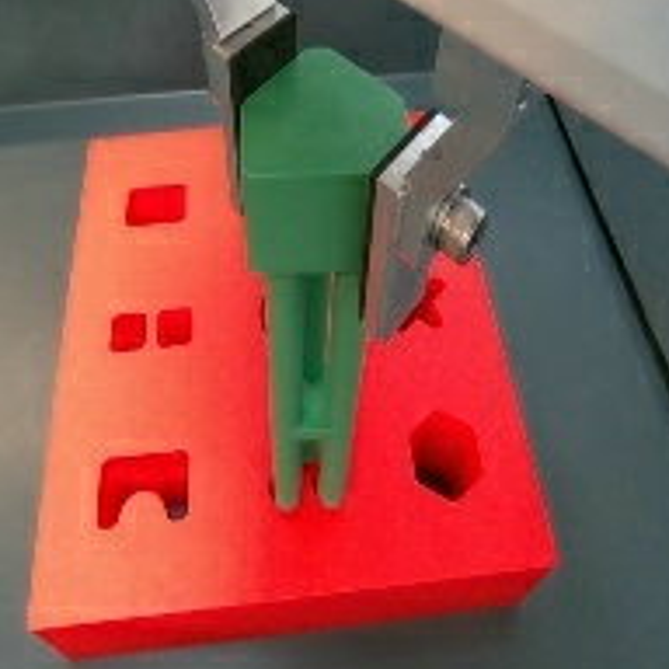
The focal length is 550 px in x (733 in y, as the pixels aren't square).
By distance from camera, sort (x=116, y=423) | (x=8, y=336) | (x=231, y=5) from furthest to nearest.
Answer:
1. (x=8, y=336)
2. (x=116, y=423)
3. (x=231, y=5)

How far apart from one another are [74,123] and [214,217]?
0.184 metres

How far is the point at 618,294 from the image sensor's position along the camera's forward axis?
1.230 feet

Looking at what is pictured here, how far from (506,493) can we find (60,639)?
204 mm

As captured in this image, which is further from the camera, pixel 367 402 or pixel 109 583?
pixel 367 402

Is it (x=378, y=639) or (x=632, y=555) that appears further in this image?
(x=632, y=555)

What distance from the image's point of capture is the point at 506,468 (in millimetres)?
258

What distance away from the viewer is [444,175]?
0.107 metres

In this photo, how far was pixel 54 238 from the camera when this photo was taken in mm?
364

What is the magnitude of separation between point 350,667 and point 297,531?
64 mm

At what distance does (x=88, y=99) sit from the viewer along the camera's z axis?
430 millimetres

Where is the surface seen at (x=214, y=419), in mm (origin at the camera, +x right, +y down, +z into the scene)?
(-58, 31, 258)

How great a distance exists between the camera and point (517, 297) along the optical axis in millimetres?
367

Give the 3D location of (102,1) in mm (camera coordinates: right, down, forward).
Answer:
(-171, -184, 391)

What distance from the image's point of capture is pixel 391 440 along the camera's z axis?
0.260 metres

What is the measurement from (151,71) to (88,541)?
303 mm

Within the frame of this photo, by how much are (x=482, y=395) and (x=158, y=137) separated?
23.0 cm

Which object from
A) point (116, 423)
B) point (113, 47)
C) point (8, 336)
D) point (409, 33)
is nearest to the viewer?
point (116, 423)

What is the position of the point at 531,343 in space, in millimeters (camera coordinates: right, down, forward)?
(123, 4, 352)

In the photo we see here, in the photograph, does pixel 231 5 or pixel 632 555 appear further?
pixel 632 555

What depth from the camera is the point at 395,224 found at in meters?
0.111

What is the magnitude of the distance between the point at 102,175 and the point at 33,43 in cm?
14.6

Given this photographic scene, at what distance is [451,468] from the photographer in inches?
11.36
